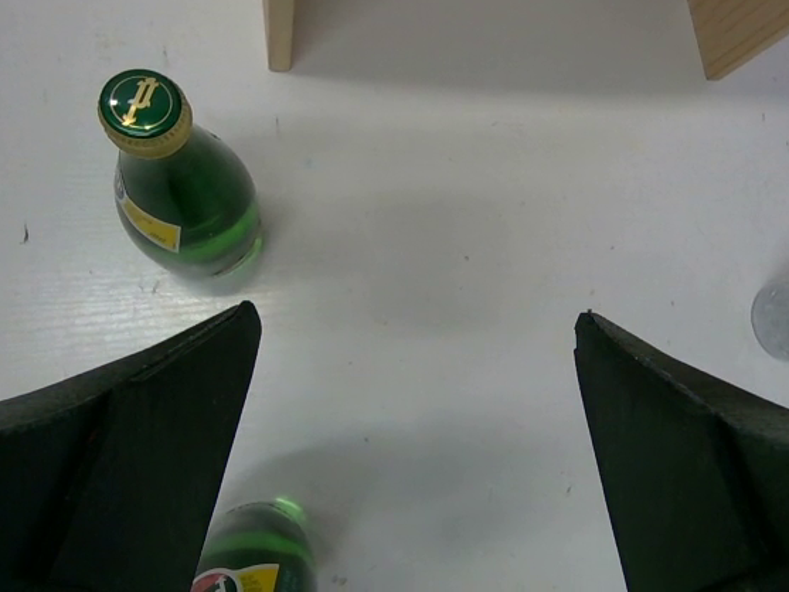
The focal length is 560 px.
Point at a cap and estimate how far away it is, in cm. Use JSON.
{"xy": [145, 109], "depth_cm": 18.2}
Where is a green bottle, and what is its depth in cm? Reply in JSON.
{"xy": [186, 196], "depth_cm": 23.3}
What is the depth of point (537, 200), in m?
0.430
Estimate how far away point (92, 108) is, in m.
0.353
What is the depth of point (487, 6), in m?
0.452
